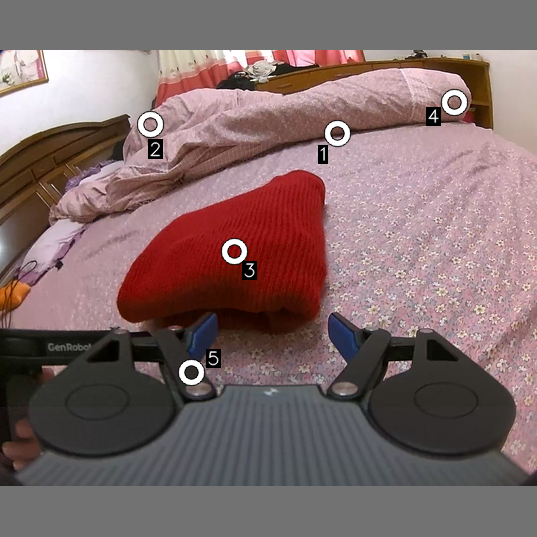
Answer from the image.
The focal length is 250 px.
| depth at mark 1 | 66.9 cm |
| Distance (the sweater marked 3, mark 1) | 63.9 cm |
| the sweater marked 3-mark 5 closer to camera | mark 5 |
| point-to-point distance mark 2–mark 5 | 144.3 cm |
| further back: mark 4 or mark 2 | mark 2 |
